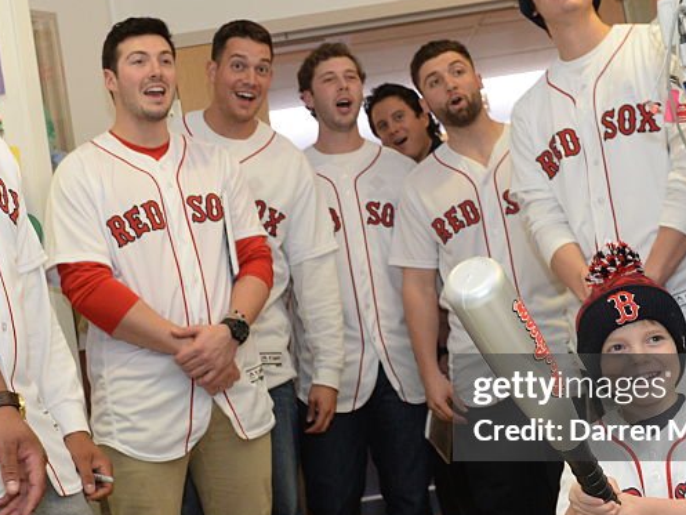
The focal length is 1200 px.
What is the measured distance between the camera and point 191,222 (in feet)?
9.90

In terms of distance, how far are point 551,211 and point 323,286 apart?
2.40 feet

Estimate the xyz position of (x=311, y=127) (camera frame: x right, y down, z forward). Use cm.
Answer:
(-22, -90, 831)

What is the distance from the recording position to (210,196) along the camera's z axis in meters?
3.09

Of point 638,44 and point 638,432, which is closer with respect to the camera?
point 638,432

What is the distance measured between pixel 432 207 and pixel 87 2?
2041mm

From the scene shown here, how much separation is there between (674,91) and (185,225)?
3.97ft

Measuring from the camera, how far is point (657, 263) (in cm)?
275

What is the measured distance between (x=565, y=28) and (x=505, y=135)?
0.64 metres

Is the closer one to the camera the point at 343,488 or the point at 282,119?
the point at 343,488

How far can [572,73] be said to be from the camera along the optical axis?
9.89 feet

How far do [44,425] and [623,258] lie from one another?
1.11 m

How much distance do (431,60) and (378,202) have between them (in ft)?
1.53

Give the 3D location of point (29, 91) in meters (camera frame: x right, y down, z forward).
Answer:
(-0.88, -0.47, 3.36)

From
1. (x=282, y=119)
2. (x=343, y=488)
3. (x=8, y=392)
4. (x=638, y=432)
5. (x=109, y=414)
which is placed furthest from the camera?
(x=282, y=119)

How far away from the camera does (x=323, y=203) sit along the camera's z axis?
3.53 meters

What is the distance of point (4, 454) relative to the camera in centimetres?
169

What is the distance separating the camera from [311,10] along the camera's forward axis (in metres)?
5.07

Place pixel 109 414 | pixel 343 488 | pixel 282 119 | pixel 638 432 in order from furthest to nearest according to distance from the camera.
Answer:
pixel 282 119, pixel 343 488, pixel 109 414, pixel 638 432

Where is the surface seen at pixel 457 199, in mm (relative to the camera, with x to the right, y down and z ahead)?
(336, -171, 3541)

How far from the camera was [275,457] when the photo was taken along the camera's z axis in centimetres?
309

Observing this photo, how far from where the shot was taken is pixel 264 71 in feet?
11.8

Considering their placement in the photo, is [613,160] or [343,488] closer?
[613,160]
